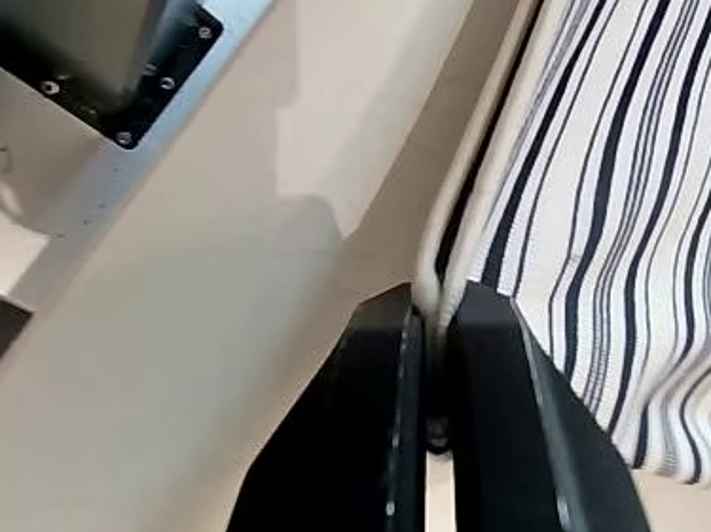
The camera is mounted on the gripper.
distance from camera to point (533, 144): 0.117 m
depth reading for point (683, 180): 0.140 m
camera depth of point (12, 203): 0.669 m
